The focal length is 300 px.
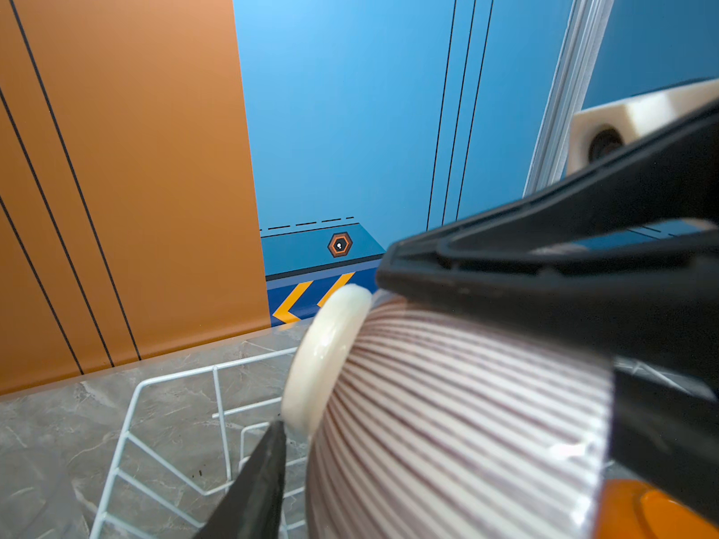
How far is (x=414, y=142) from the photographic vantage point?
0.518 metres

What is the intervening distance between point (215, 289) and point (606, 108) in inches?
19.09

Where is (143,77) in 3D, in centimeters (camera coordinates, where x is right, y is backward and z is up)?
(-24.8, -33.1, 20.6)

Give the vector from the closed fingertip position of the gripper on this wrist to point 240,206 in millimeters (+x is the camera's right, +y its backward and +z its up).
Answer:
(-171, -340, 136)

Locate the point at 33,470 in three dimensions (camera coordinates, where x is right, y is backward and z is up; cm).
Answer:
(-33.6, -29.9, -19.3)

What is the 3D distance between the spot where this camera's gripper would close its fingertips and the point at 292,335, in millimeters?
415

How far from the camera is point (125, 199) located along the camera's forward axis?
37.0 cm

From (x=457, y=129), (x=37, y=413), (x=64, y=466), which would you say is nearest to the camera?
(x=64, y=466)

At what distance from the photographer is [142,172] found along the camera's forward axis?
36.7 centimetres

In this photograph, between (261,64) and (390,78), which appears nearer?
(261,64)

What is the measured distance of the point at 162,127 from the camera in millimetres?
358

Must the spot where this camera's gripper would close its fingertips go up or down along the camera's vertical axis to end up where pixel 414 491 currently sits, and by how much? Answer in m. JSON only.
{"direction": "up", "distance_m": 0.018}

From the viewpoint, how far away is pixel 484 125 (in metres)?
0.565

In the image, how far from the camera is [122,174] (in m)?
0.359

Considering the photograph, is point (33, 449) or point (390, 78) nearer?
point (33, 449)

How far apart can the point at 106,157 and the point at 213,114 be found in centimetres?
13.3

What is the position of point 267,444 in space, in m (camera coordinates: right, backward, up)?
(-0.024, -0.079, -0.043)

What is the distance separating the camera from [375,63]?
0.439 m

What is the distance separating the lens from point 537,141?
637mm

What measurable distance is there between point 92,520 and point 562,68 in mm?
895

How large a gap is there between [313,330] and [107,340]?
50.7 cm

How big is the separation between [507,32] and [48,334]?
2.683 feet

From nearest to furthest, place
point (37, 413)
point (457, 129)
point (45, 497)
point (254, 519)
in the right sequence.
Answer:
1. point (254, 519)
2. point (45, 497)
3. point (37, 413)
4. point (457, 129)

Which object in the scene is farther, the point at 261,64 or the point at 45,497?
the point at 261,64

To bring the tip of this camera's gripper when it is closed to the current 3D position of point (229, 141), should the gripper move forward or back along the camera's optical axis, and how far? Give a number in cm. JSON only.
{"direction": "forward", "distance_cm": 30.1}

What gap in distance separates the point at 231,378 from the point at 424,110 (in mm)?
490

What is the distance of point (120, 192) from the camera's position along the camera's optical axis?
0.365 metres
